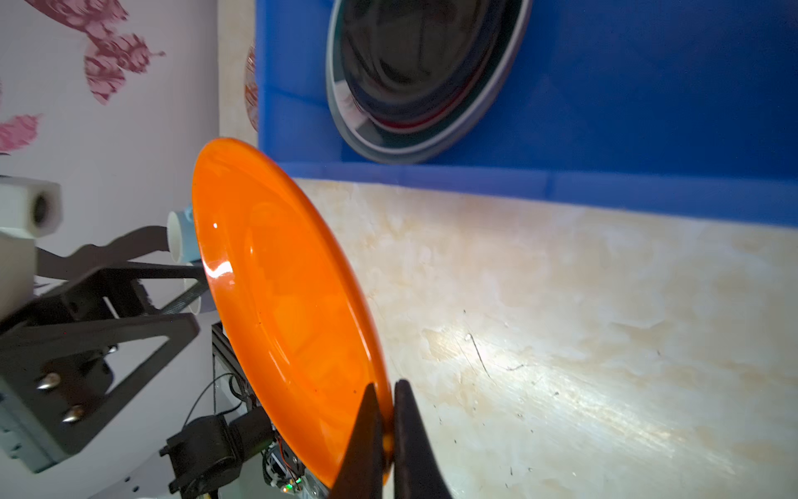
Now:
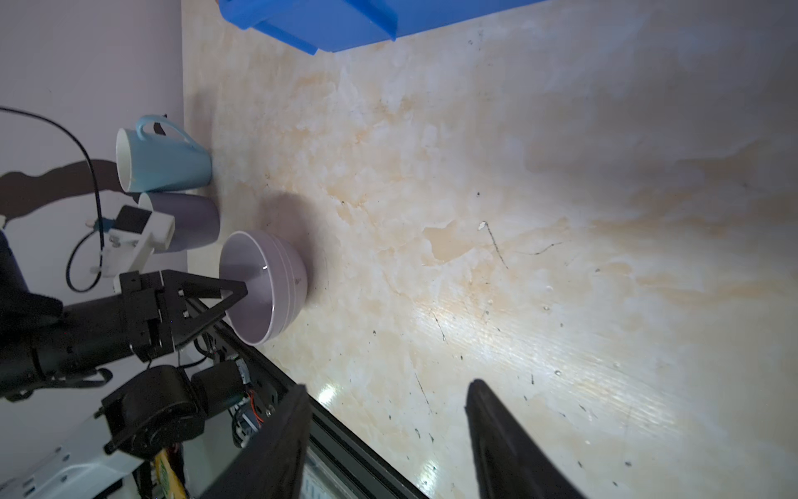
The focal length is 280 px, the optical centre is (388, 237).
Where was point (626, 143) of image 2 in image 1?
[572, 300]
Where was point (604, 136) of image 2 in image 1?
[557, 290]
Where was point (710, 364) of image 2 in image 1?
[642, 486]
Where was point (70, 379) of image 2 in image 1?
moved
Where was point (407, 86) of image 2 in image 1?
[406, 211]
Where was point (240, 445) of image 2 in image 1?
[269, 483]
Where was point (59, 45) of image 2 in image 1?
[121, 138]
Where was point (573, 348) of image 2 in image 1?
[541, 452]
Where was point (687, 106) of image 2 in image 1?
[614, 284]
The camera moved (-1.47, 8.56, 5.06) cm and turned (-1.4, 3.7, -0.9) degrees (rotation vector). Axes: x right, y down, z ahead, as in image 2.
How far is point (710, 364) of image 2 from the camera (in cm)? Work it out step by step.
Same point in image 1: (642, 486)
Lens distortion: small, but non-square pixels can throw off triangulation
Depth by eye ≈ 14.0 cm
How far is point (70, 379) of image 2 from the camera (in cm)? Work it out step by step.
Same point in image 1: it moved, so can't triangulate
Depth by eye ≈ 24.3 cm
